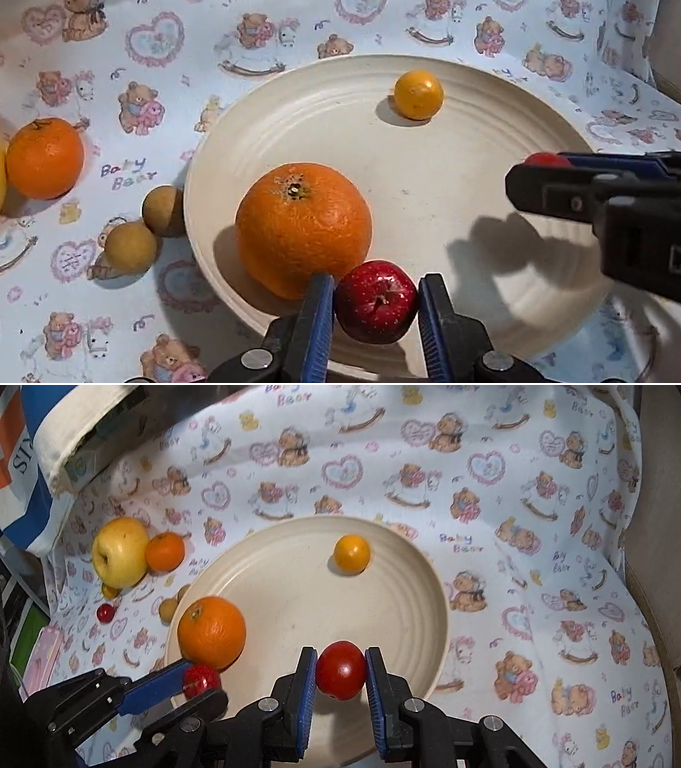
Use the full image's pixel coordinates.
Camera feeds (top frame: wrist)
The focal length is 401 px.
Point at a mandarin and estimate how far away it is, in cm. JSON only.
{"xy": [45, 158], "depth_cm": 16.1}
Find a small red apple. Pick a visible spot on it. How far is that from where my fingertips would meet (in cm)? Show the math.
Where the fingertips would meet: at (370, 284), depth: about 13.1 cm
Small red apple: at (377, 302), depth: about 11.0 cm
Ahead = object depth - fingertip depth = 11.0 - 13.1 = -2.1 cm
Right of the fingertips: about 0.2 cm
Down from the fingertips: about -0.1 cm
Straight-line distance = sqrt(ahead^2 + right^2 + down^2) = sqrt((-2.1)^2 + 0.2^2 + (-0.1)^2) = 2.1 cm
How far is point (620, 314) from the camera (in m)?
0.148
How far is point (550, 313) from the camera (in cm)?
13.7
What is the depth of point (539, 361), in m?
0.134
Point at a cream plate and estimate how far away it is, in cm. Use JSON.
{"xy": [511, 150], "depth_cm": 21.5}
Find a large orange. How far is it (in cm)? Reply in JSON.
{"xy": [303, 229], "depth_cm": 12.7}
